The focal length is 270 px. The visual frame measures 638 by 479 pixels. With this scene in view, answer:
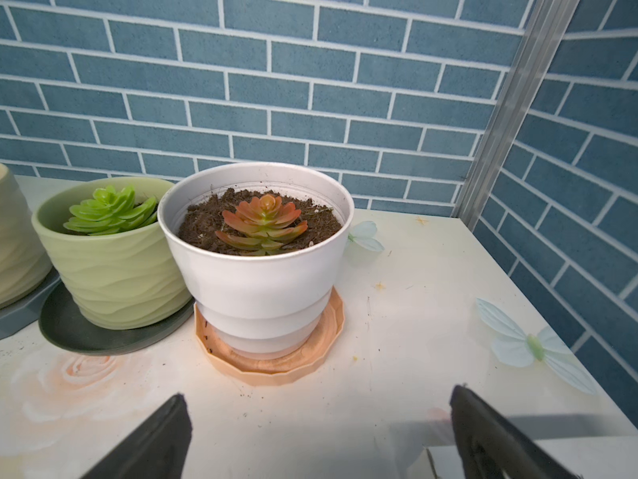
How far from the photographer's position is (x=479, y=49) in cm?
39.4

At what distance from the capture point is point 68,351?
8.30 inches

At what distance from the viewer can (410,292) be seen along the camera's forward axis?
0.317 metres

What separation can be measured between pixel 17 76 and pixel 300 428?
1.900ft

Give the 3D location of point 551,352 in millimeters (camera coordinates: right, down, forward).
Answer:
(232, 106, 270)

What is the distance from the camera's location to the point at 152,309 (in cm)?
22.2

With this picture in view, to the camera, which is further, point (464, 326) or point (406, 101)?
point (406, 101)

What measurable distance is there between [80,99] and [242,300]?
1.511ft

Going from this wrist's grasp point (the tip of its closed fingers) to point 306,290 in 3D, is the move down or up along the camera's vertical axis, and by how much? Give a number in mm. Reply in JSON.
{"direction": "up", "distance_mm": 24}

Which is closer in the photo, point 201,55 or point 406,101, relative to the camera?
point 201,55

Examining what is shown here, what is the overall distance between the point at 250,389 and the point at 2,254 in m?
0.229

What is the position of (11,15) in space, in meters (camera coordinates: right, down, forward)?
(-0.400, -0.271, 0.352)

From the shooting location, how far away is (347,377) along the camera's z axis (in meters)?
0.222

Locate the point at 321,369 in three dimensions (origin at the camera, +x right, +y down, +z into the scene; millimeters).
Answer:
(2, 103, 225)

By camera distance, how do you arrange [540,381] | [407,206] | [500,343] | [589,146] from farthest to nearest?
[407,206] → [589,146] → [500,343] → [540,381]

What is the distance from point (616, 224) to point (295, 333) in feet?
1.115

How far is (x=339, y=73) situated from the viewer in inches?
15.78

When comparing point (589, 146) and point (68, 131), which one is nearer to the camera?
point (589, 146)

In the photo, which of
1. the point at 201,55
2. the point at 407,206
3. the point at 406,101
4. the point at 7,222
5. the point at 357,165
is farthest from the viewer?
the point at 407,206

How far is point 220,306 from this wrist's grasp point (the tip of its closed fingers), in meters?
0.094

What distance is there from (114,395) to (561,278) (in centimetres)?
47.2

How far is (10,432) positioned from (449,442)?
0.296 m

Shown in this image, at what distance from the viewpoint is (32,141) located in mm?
431

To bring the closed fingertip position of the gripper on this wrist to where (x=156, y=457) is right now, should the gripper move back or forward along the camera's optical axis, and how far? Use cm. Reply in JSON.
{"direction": "back", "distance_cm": 1.8}

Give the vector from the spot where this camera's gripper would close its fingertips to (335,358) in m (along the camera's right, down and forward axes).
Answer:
(0.016, 0.045, 0.142)

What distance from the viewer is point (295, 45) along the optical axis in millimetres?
381

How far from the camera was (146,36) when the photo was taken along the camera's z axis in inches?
14.48
